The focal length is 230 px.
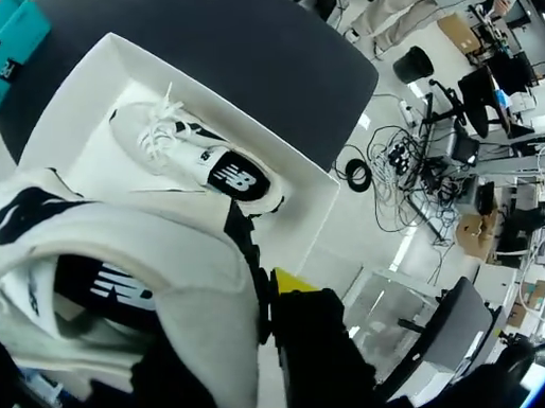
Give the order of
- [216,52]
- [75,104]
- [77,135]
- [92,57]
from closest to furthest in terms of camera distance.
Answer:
[92,57], [75,104], [77,135], [216,52]

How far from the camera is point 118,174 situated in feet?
1.015

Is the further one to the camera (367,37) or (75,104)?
(367,37)

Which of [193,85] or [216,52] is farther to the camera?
[216,52]

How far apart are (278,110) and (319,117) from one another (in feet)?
0.275

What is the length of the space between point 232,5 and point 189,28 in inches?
4.72

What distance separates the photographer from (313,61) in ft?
1.307

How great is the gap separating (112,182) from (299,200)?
313mm

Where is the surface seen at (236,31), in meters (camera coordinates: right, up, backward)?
(-0.064, 0.352, -0.353)

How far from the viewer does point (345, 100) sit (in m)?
0.419

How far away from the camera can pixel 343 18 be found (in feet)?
4.201

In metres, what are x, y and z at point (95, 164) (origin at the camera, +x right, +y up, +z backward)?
(-0.306, 0.064, -0.296)

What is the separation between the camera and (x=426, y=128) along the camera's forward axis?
1448 millimetres

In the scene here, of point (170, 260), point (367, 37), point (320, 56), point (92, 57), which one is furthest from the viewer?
point (367, 37)

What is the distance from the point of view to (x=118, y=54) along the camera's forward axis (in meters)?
0.216

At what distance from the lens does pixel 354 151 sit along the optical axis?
1.304 m

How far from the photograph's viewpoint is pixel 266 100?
0.375 metres

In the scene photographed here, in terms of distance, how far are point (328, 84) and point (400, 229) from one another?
137.2 centimetres

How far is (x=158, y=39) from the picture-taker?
0.311 metres

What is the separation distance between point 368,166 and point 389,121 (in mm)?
425

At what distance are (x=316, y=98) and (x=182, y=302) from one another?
430mm

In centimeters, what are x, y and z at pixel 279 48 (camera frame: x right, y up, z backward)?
(2.1, 31.7, -37.8)

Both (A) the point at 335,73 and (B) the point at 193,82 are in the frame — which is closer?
(B) the point at 193,82
